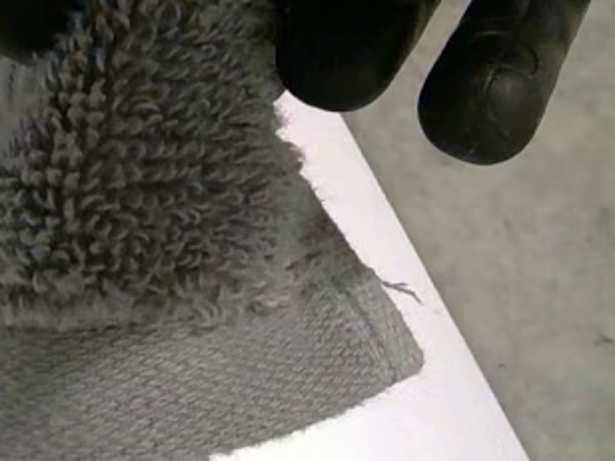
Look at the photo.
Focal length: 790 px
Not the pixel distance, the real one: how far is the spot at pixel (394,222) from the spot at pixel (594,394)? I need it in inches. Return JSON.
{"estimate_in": 8.6}
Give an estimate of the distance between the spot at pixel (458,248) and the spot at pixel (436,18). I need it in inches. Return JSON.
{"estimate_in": 8.1}
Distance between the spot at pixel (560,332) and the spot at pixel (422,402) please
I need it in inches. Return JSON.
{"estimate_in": 5.9}
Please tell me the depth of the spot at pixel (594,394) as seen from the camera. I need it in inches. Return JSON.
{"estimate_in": 27.0}
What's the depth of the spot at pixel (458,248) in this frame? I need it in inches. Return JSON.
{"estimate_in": 28.6}
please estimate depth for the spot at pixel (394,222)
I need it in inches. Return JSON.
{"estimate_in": 29.1}
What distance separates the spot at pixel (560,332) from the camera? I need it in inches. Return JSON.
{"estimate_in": 27.3}
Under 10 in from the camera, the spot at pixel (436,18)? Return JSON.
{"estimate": false}
